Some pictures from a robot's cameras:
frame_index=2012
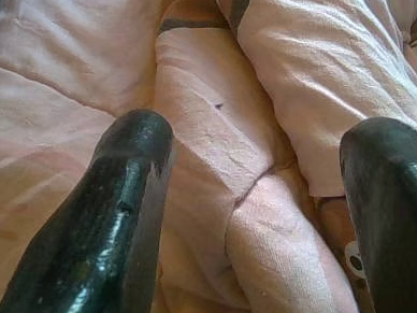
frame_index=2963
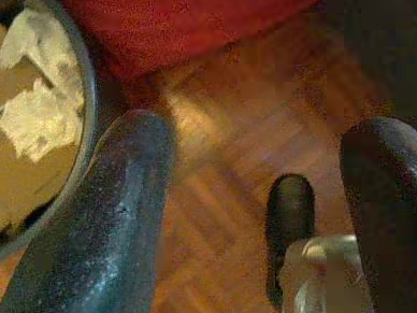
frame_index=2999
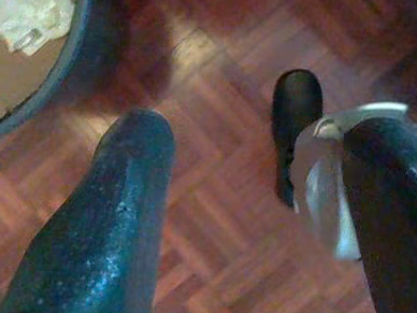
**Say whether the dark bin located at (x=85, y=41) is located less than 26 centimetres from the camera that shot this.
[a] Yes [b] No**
b

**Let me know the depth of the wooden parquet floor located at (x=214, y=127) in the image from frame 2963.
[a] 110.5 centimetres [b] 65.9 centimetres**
b

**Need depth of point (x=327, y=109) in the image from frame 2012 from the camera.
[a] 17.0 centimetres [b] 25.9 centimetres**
a

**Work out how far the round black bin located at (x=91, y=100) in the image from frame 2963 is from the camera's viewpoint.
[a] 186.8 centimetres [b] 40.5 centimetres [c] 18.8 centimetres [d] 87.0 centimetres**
b

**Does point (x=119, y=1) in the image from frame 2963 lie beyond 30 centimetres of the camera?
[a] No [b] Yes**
b

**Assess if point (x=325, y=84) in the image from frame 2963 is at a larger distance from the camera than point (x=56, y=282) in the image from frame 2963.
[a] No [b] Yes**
b

